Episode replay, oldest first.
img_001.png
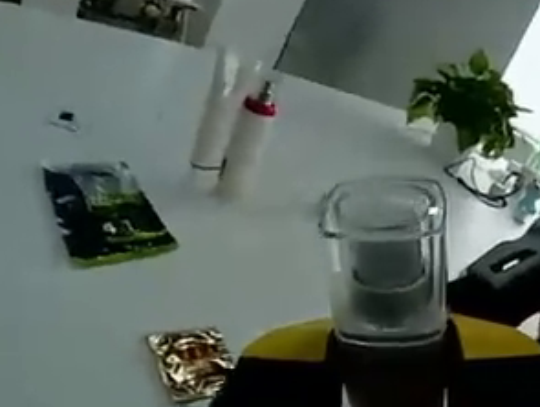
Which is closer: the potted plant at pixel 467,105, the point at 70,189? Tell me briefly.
The point at 70,189.

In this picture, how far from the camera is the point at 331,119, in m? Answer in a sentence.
The camera is 1.049 m from the point at 331,119.

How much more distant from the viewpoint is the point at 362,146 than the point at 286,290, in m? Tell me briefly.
Close to 0.548 m.

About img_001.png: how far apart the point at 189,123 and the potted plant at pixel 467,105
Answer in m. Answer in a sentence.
They're about 0.849 m apart.

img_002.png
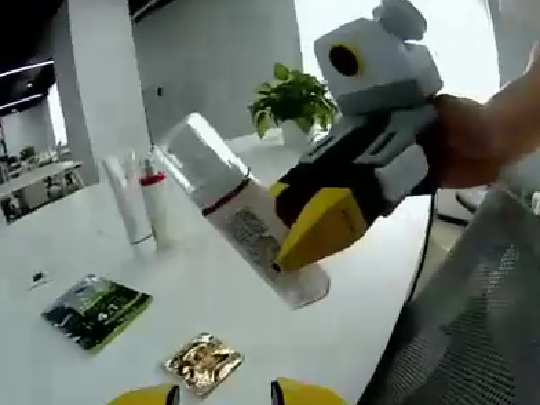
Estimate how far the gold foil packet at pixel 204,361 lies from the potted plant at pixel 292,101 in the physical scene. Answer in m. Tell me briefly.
~1.085 m

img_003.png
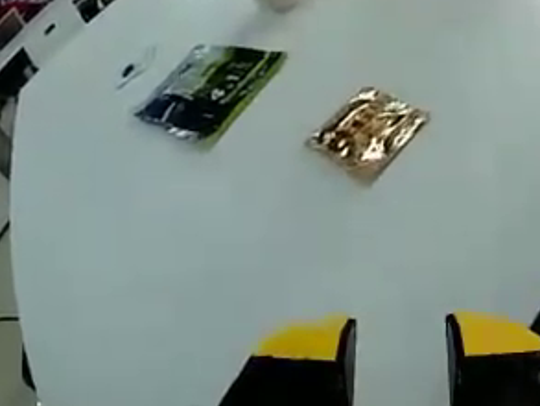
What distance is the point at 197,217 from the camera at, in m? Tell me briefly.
0.276 m.

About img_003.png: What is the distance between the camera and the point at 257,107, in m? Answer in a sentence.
Its depth is about 0.316 m.

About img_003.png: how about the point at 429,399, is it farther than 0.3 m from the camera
No.

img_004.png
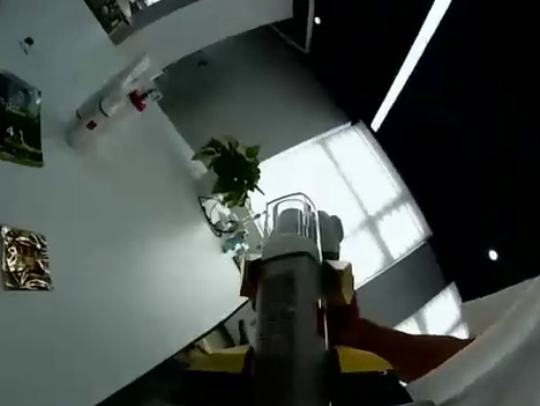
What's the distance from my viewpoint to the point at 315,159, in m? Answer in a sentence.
The point at 315,159 sits about 2.836 m away.

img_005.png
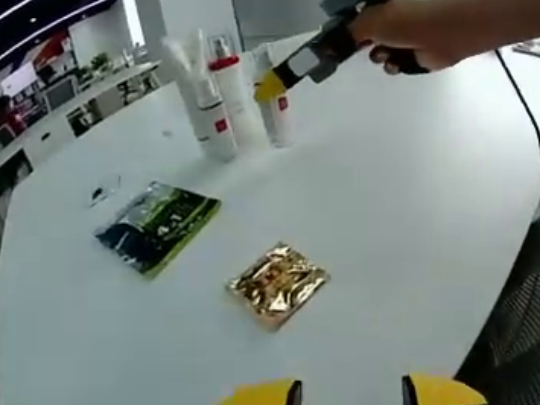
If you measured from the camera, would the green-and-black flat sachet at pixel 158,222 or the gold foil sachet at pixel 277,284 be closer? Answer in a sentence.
That would be the gold foil sachet.

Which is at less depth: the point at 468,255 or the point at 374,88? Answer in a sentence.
The point at 468,255 is the nearer one.

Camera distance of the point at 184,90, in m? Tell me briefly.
Estimated at 0.393 m.

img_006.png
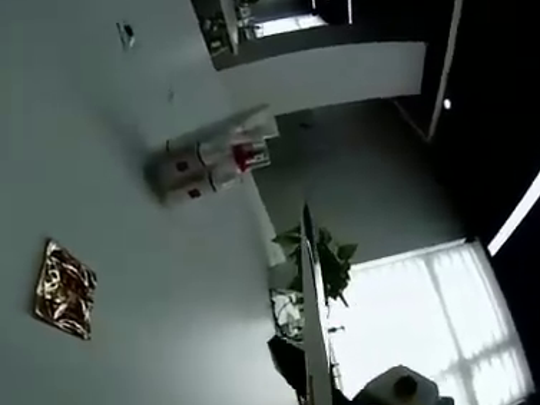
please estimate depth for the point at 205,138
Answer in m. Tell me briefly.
Maybe 0.401 m.

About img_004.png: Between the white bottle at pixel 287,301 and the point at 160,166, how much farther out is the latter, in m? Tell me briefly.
About 0.668 m further away.

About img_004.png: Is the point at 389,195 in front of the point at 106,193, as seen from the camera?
No.

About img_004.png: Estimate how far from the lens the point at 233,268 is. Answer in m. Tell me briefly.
Depth: 1.054 m.

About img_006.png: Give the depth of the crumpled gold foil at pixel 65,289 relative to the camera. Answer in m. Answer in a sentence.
The depth is 0.193 m.

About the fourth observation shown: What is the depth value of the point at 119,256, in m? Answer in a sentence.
I'd say 0.316 m.

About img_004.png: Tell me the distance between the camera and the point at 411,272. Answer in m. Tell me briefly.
Maybe 2.458 m.

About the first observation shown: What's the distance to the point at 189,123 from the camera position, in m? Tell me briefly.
Approximately 0.660 m.

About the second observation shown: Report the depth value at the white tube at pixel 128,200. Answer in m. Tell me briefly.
Estimated at 0.407 m.

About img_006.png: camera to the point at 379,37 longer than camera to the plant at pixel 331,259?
Yes.

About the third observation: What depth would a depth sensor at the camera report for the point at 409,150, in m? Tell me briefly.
0.222 m or so.

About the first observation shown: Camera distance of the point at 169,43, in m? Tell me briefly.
1.066 m or so.

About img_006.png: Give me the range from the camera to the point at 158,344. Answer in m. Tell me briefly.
Looks like 0.300 m.

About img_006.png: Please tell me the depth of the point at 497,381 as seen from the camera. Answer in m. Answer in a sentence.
It's about 1.761 m away.

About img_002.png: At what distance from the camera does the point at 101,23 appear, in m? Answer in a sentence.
Its depth is about 2.171 m.

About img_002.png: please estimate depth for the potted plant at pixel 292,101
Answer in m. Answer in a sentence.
It's about 1.155 m away.

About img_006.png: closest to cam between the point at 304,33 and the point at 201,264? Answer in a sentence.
That would be the point at 201,264.

